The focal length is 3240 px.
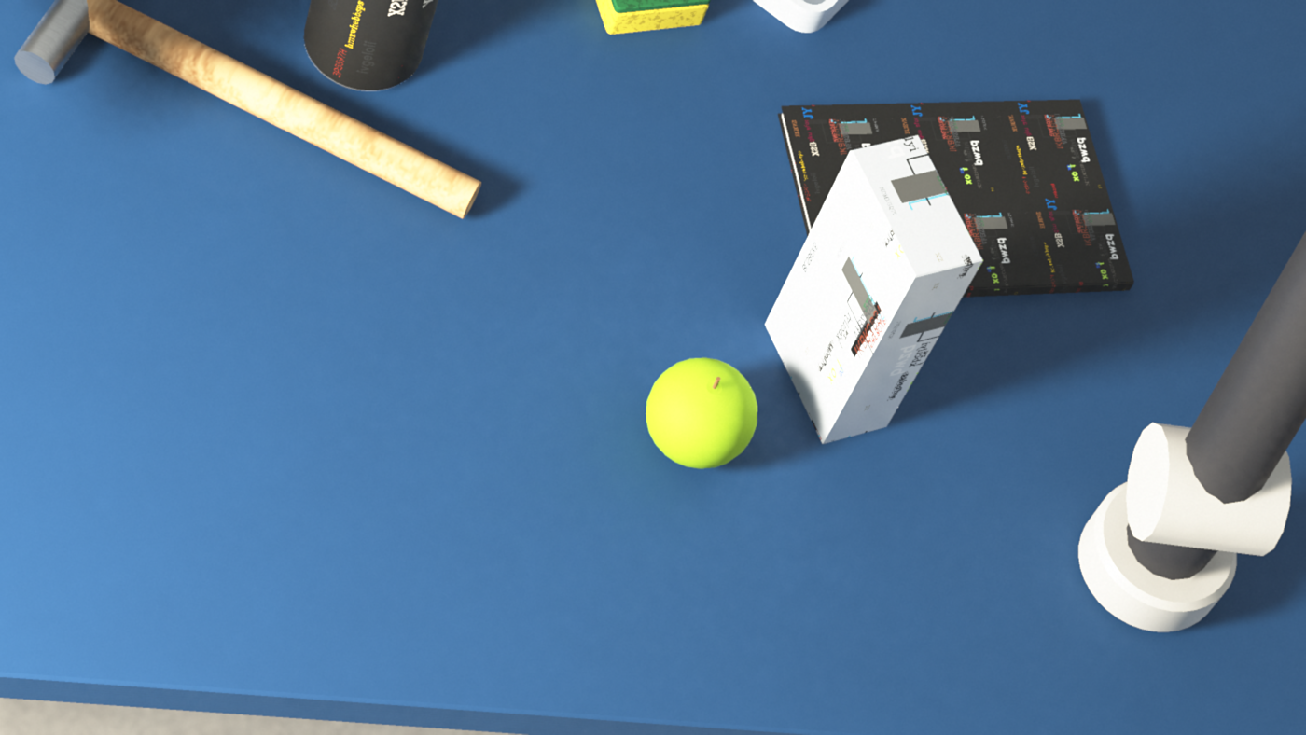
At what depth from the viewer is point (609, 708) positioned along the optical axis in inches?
71.05

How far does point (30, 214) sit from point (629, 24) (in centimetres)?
40.2

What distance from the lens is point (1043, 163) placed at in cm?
206.2

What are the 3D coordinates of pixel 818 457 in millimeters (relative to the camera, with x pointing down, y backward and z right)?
(53, -1921, 98)

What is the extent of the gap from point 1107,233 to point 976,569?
264 mm

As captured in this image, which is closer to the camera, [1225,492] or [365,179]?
[1225,492]

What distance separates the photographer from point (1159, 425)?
6.032 ft

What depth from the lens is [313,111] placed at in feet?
6.35

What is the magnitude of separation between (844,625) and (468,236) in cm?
32.6

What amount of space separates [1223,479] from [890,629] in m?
0.21

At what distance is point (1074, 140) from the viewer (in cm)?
207.8

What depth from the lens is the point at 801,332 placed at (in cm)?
191.6

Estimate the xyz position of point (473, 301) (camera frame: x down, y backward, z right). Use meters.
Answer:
(-0.039, -1.922, -0.106)

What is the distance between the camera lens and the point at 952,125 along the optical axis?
2061mm

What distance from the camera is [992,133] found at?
2065 mm

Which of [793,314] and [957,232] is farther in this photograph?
[793,314]

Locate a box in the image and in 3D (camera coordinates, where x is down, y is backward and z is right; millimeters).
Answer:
[872,288], at (-44, -1819, 123)

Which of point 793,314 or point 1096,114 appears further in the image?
point 1096,114
